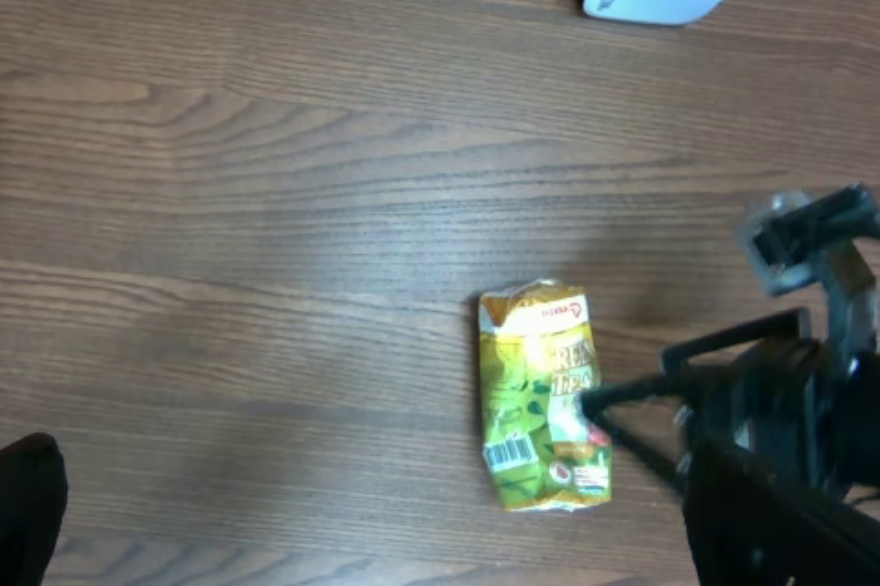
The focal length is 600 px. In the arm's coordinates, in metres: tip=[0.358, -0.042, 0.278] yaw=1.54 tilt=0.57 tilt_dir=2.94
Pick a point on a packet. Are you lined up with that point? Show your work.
Packet: pixel (548, 449)
Where the gripper would land: (314, 359)
Error right in the image ≈ 0.132 m
Error up in the image ≈ -0.049 m
Image right, in the arm's axes = (cos(yaw), sin(yaw)) = (cos(1.54), sin(1.54)) = (0.031, 1.000)
Image up, in the arm's axes = (-sin(yaw), cos(yaw)) = (-1.000, 0.031)
Move = error right × image right + error up × image up = 0.132 × (0.031, 1.000) + (-0.049) × (-1.000, 0.031) = (0.053, 0.130) m
Target = tip + move = (0.358, -0.042) + (0.053, 0.130) = (0.411, 0.088) m
Length of the move = √(0.053² + 0.130²) = 0.140 m
Lined up (within 0.02 m)? 0.140 ≥ 0.02, so no
